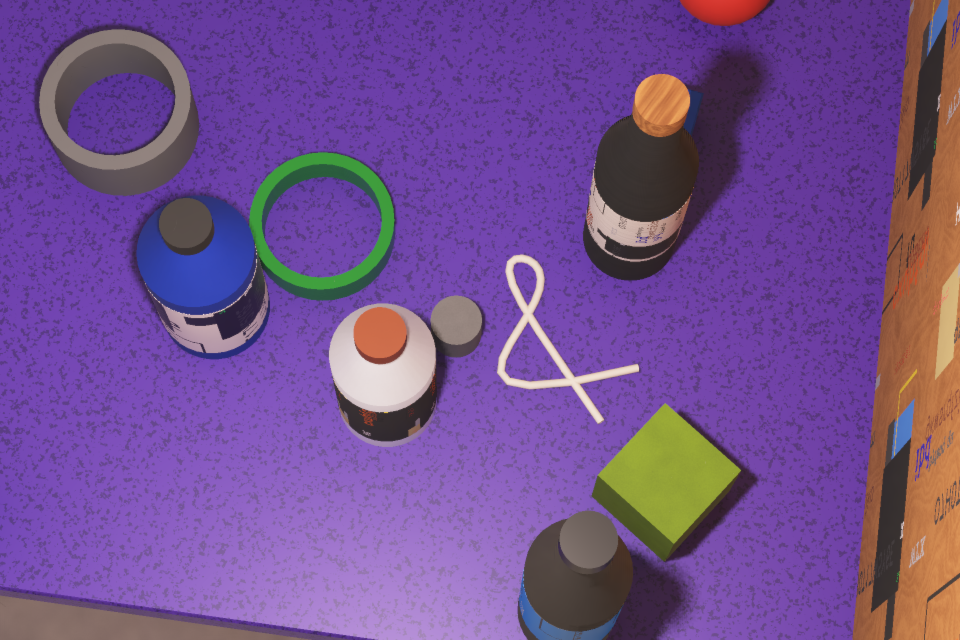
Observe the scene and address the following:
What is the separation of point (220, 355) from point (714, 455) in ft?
1.037

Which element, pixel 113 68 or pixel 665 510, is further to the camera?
pixel 113 68

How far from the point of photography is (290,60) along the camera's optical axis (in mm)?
1434

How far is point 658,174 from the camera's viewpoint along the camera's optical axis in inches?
48.69

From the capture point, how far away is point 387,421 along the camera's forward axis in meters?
1.297

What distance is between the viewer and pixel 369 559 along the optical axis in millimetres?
1341

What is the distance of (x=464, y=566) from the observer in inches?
52.76

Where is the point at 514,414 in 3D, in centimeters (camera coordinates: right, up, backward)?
(2.2, -5.9, -136.8)

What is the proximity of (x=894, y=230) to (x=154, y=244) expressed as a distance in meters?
0.470

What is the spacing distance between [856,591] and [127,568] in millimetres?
448

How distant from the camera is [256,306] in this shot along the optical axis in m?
1.330

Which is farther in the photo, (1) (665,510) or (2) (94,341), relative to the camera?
(2) (94,341)

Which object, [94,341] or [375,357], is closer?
[375,357]

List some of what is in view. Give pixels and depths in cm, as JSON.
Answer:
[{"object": "bottle", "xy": [204, 276], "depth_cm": 125.3}]

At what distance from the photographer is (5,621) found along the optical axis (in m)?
2.115

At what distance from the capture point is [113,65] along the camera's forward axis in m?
1.416

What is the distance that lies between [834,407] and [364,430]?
29.7 centimetres

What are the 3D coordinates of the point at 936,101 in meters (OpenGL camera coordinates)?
(0.271, 0.130, -1.293)
